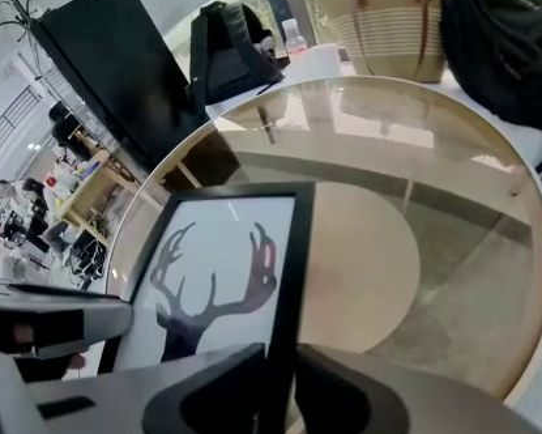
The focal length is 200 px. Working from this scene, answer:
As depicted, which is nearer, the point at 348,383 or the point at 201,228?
the point at 348,383

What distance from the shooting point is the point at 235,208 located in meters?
0.16

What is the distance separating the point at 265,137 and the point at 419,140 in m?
0.34

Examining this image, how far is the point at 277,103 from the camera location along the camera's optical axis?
43.9cm

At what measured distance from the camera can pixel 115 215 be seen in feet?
4.69

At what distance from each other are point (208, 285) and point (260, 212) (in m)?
0.07

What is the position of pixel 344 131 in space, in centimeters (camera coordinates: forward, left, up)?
(41.1, -15.8, 19.3)

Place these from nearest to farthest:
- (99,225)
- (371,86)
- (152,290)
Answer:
(152,290) < (371,86) < (99,225)

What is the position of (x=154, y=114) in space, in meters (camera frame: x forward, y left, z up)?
(0.701, 0.459, 0.416)

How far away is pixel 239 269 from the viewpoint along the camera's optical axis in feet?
0.43

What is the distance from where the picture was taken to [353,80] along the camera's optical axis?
0.35 metres

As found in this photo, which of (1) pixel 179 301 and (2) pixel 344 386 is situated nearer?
(2) pixel 344 386

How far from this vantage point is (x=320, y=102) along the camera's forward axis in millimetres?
408

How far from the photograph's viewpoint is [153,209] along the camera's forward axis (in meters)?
0.37

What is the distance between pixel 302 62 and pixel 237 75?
9.97 inches

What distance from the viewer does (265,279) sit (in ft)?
0.41

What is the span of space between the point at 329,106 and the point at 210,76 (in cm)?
54.0
